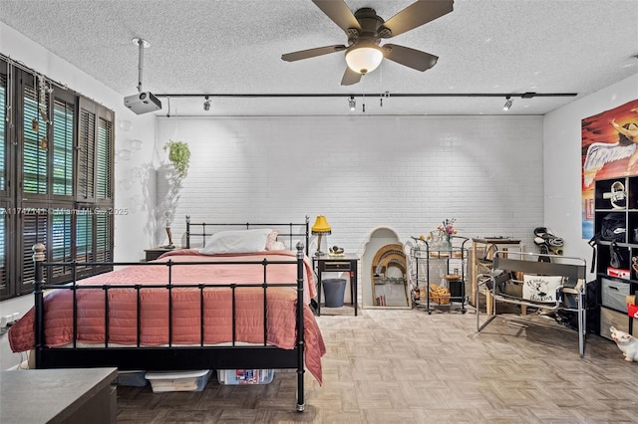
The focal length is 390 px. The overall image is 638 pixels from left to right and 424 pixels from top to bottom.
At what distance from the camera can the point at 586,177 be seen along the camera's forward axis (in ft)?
15.1

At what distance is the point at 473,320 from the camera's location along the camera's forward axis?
464 centimetres

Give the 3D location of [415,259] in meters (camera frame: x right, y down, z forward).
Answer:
(1.35, 0.66, 5.48)

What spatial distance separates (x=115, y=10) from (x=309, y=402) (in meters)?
3.02

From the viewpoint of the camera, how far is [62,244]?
11.6 ft

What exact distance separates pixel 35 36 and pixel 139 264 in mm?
2094

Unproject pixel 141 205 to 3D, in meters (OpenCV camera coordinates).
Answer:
(-2.31, -0.08, 5.09)

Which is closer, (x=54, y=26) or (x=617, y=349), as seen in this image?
(x=54, y=26)

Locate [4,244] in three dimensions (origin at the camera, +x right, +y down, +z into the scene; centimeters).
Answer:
(-233, 24, 290)

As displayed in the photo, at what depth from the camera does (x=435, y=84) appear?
4.26 metres

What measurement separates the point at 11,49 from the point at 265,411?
10.7 feet

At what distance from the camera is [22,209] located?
9.97 feet

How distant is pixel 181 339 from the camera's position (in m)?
2.47

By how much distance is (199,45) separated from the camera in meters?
3.29

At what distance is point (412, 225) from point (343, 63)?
105 inches

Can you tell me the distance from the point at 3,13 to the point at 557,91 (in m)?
5.23

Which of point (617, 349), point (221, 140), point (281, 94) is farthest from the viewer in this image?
point (221, 140)

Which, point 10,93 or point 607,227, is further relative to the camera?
point 607,227

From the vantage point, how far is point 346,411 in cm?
251

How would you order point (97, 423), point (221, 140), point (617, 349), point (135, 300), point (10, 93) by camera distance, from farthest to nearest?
point (221, 140)
point (617, 349)
point (10, 93)
point (135, 300)
point (97, 423)

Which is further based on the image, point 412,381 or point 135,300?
point 412,381

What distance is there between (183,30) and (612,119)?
14.3ft

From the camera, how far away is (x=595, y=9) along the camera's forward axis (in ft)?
8.87
